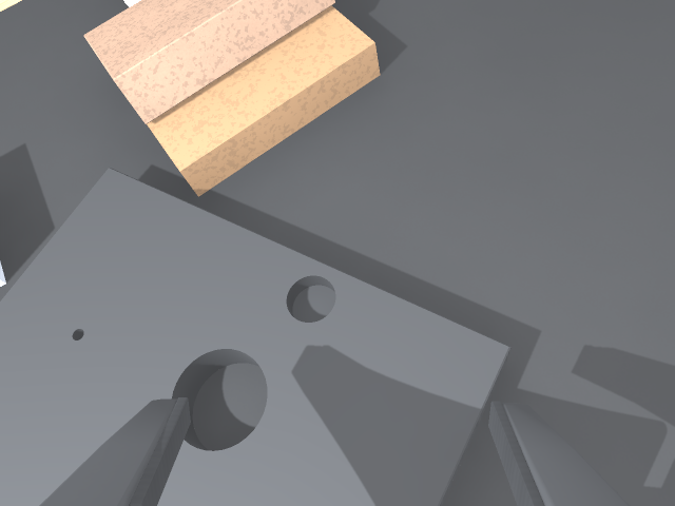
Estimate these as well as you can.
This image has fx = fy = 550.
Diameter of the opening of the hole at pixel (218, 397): 1.3 inches
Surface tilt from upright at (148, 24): 73 deg
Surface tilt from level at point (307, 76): 0 deg
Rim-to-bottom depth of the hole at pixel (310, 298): 0.3 inches
